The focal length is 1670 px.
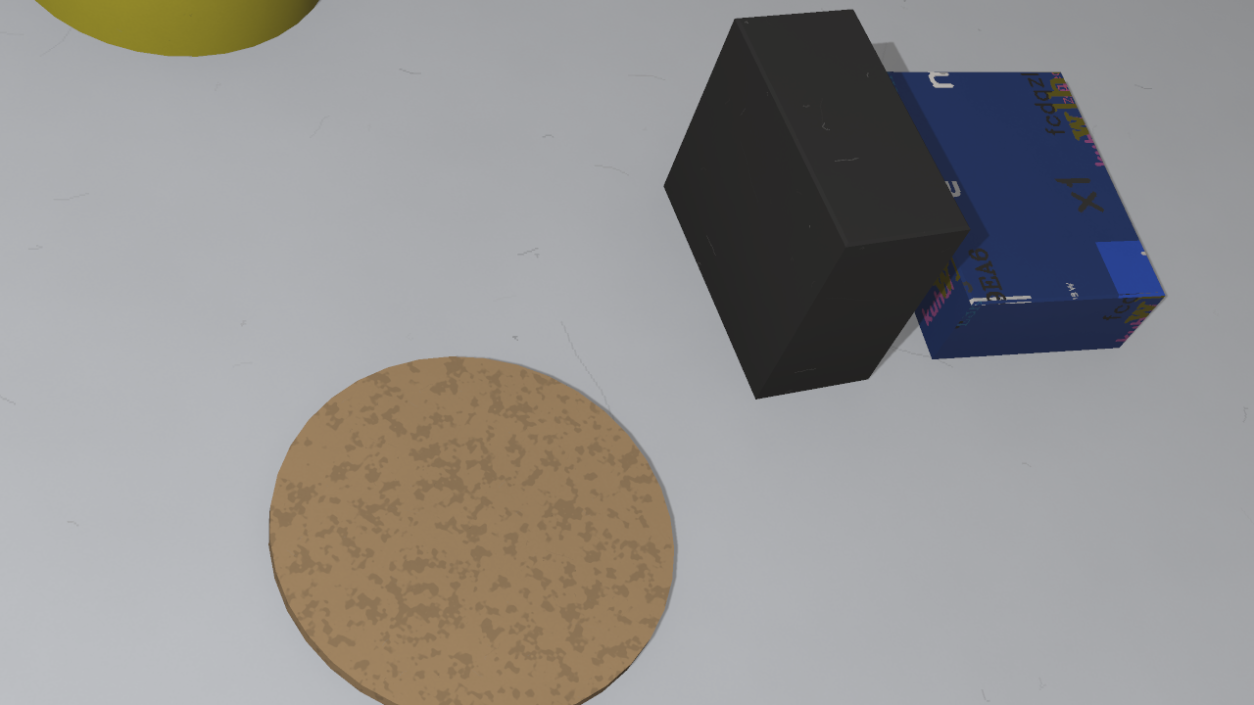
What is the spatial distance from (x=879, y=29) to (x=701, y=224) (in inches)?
5.18

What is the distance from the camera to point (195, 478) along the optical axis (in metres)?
0.419

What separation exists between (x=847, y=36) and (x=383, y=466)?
0.173 metres

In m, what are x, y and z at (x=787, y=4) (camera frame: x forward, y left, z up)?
(0.573, -0.055, 0.120)

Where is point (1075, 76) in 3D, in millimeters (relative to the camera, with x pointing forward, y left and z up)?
(590, -159, 98)

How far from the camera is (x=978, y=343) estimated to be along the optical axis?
19.61 inches

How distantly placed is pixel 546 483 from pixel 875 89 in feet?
0.453

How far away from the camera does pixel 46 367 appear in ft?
1.398

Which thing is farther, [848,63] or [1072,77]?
[1072,77]

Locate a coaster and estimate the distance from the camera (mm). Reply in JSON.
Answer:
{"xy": [470, 538], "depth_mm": 425}

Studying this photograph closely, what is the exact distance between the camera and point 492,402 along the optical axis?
1.473ft

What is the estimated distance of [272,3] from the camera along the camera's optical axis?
1.617ft

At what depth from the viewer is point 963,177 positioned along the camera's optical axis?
504 millimetres

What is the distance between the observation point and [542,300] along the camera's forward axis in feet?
1.566

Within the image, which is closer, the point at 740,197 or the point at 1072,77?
the point at 740,197

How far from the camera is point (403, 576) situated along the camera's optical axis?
41.4cm

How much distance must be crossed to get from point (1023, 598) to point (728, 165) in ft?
0.479

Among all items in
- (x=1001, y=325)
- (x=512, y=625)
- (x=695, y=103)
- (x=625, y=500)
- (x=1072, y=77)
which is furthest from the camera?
(x=1072, y=77)
